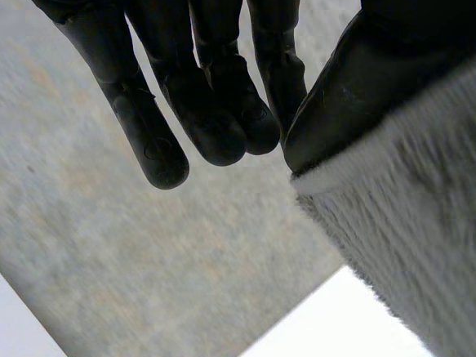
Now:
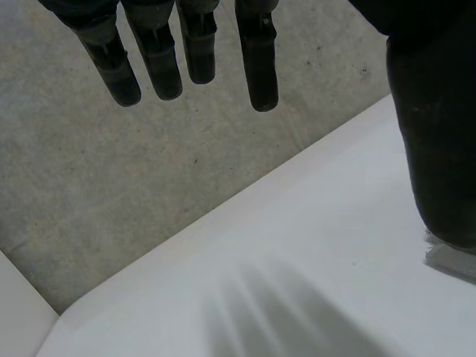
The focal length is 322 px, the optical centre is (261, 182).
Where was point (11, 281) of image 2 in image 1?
out of view
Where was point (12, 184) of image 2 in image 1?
[95, 303]
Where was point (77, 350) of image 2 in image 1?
out of view
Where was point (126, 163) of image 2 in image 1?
[204, 269]
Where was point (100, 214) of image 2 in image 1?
[180, 326]
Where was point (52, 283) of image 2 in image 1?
out of view
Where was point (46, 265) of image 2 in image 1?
out of view
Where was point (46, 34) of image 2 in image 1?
[126, 152]
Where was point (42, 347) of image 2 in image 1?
out of view
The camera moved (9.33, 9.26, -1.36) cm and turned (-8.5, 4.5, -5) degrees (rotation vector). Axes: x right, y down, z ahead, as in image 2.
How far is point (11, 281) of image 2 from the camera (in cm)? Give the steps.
In image 1: out of view, so can't triangulate
Depth ≈ 51.4 cm
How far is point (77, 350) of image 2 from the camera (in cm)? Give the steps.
In image 1: out of view, so can't triangulate
Depth ≈ 40.3 cm
